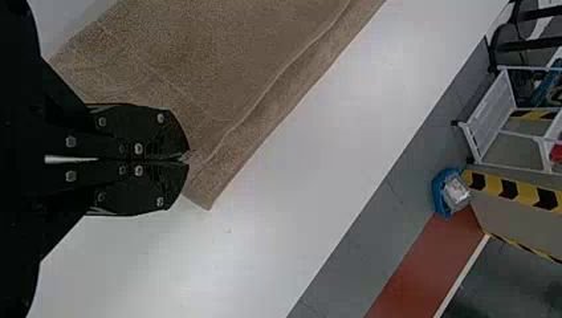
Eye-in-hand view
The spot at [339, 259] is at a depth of 165 centimeters.
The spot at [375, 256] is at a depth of 181 centimeters.
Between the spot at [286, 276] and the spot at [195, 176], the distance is 19 centimeters.
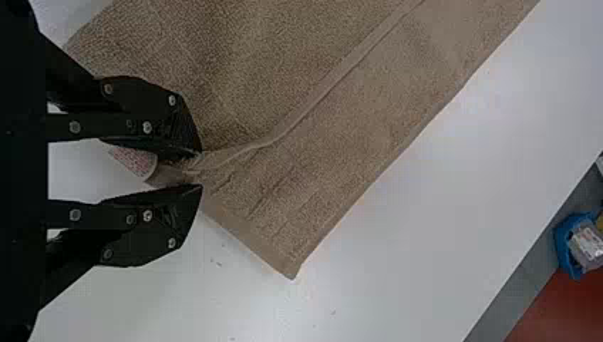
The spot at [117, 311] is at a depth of 21 centimeters.
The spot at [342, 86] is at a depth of 23 centimeters.
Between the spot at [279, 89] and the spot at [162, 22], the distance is 8 centimeters.
